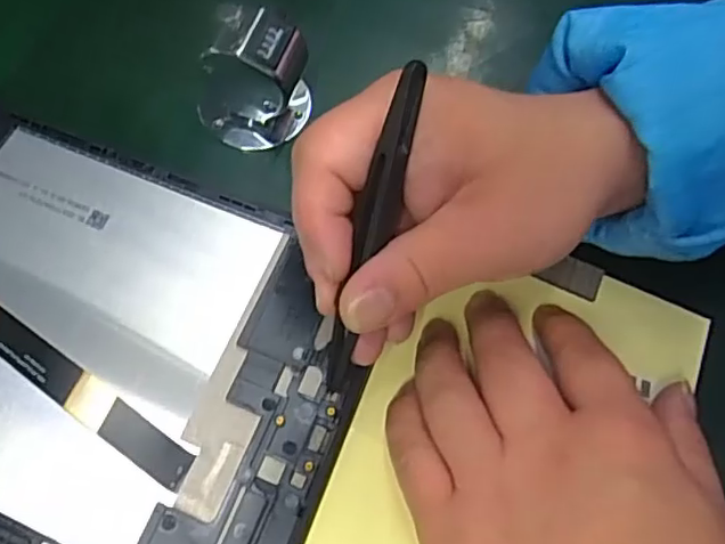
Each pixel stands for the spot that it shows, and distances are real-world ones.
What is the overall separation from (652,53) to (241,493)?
0.643 ft

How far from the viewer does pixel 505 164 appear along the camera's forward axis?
21.3 centimetres

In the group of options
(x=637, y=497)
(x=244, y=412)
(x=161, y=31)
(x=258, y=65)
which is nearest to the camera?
(x=637, y=497)

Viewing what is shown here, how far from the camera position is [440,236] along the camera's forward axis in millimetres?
214

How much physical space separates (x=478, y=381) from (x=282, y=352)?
70 millimetres

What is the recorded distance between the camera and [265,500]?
0.22 meters

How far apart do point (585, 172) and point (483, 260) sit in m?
0.04

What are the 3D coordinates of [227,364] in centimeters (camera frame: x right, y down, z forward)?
(-5.0, 3.3, 24.2)

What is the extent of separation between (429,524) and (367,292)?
8.4 cm

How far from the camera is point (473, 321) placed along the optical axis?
10.37 inches

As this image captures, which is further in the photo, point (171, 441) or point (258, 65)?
point (258, 65)

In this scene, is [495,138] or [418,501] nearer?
[495,138]

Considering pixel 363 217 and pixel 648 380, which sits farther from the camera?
pixel 648 380

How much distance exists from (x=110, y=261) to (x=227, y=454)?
87 mm

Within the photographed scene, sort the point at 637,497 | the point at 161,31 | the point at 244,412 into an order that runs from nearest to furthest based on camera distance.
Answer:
the point at 637,497
the point at 244,412
the point at 161,31

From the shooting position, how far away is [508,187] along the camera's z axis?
0.21 metres

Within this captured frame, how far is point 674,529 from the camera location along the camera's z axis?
0.21 meters

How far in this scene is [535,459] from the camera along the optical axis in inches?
8.86

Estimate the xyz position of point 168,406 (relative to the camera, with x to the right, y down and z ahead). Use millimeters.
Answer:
(-69, 47, 232)

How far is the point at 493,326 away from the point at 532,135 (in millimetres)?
76

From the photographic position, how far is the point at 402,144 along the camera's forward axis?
0.21 m

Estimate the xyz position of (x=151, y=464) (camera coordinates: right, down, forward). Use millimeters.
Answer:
(-72, 65, 226)

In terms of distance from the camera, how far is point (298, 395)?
0.785 ft
